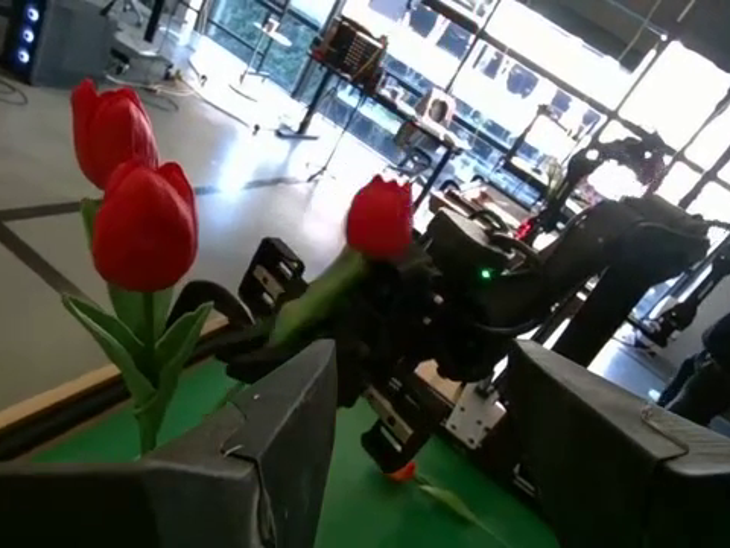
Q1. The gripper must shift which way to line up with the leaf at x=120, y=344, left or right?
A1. left

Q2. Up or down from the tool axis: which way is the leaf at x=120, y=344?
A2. down

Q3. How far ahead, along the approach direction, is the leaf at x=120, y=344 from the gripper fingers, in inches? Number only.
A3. 3.5

